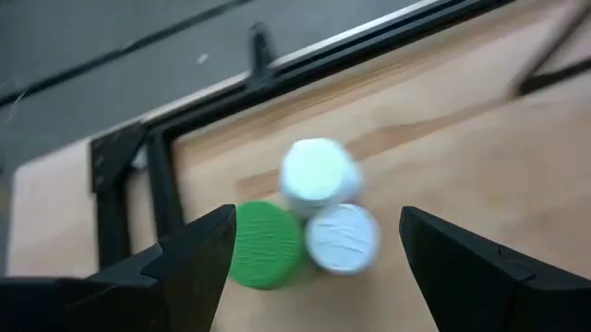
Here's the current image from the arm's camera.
the green cap left-right relation to gripper:
left
fingertips to the green cap along approach axis (inches):
1.5
